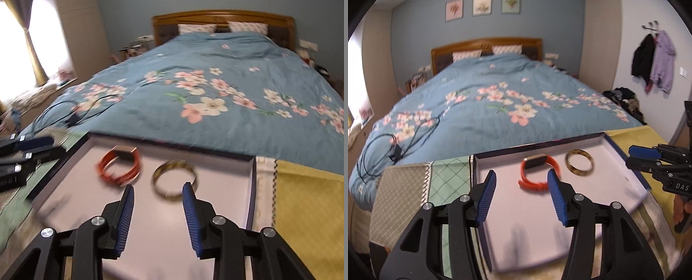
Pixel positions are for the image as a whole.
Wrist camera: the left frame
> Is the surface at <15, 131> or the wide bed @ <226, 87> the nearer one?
The wide bed @ <226, 87>.
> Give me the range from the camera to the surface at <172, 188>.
About 22 cm.
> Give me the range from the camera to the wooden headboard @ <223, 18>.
About 157 cm.
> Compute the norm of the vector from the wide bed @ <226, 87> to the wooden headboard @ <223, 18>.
About 156 cm.
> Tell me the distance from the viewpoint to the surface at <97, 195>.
About 22 cm.
